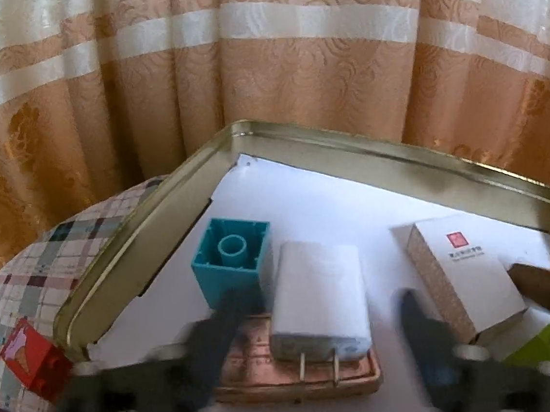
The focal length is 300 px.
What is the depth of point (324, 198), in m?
0.215
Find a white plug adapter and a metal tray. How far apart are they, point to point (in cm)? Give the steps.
White plug adapter: at (321, 300), depth ~ 11.6 cm
Metal tray: at (144, 227), depth ~ 14.7 cm
Offset across the image ~ 10.4 cm
Depth offset = 14.7 - 11.6 = 3.1 cm
Straight-line distance = sqrt(offset across the image**2 + depth offset**2) = sqrt(10.4**2 + 3.1**2) = 10.9 cm
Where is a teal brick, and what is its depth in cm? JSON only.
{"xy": [231, 261], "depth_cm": 12.8}
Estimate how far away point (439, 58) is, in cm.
28.0
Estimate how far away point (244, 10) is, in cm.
20.1
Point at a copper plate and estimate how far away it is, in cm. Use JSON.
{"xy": [299, 382], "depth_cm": 10.8}
